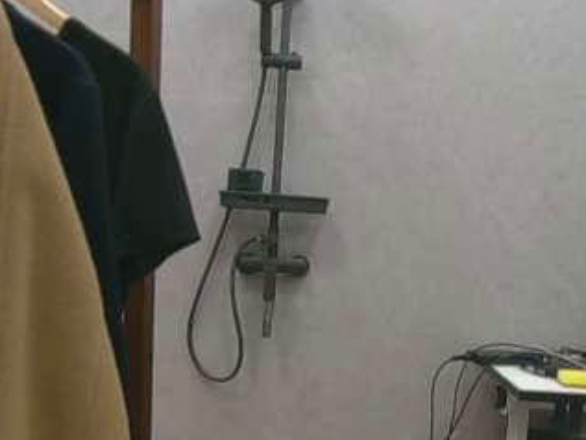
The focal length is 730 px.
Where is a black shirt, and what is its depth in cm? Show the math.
Location: (150, 196)
Opposite edges: (107, 41), (161, 261)
Apparent size = √((161 − 107)² + (261 − 41)²) = 227 px
True size ≈ 23.3 cm
Distance = focal length × true size / apparent size = 730 × 23.3 / 227 = 74.9 cm
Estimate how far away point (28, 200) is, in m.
0.523
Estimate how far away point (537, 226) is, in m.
2.008
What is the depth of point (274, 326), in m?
1.992
